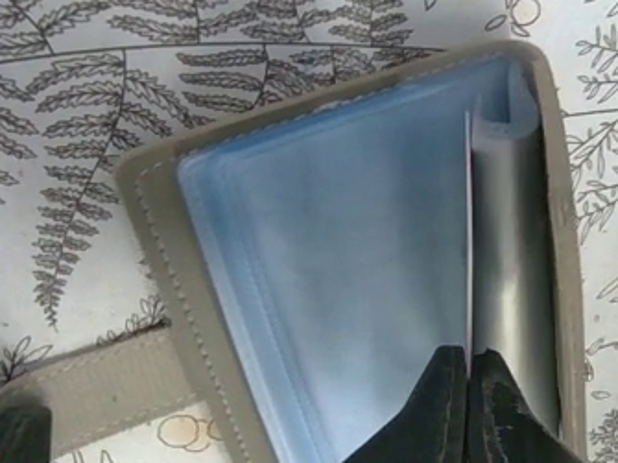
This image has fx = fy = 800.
**Question:** So how far away from us is the spot at <327, 26> in this picture in m? Reply in plain English.
**Answer:** 0.160 metres from the camera.

**Question:** Range to the card at <511, 272> in m? Reply in plain English.
**Answer:** Its depth is about 0.159 metres.

**Question:** Depth reading at the spot at <323, 43> in m? Reply in plain English.
**Answer:** Its depth is about 0.161 metres.

**Question:** How far is the spot at <264, 225> from me, looking through this camera in m? Reply in plain English.
**Answer:** Somewhere near 0.166 metres.

